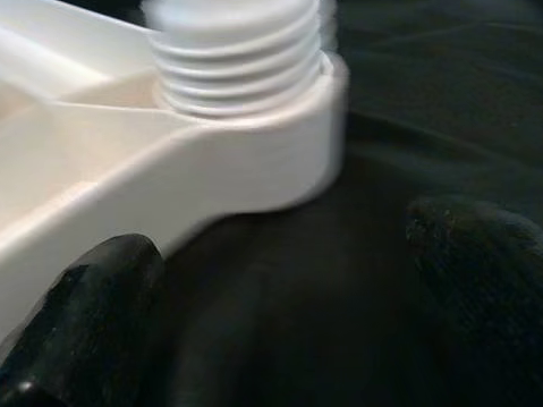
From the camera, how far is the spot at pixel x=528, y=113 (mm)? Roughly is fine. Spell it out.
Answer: One hundred seventy-seven millimetres.
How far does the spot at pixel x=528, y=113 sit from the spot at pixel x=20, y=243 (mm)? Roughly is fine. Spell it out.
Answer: One hundred seventy-six millimetres.
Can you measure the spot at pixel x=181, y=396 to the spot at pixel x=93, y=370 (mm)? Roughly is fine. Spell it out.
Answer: Forty-six millimetres.
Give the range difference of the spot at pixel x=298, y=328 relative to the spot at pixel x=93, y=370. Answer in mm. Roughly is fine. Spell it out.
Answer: Fifty-two millimetres.
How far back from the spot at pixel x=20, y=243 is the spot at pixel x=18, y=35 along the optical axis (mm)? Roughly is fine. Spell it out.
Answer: One hundred thirty-four millimetres.
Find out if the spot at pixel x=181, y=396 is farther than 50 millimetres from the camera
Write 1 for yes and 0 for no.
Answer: 1
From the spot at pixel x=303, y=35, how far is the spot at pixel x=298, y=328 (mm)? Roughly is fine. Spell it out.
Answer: Seventy-four millimetres.
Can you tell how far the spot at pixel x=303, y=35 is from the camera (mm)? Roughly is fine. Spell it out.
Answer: One hundred sixteen millimetres.
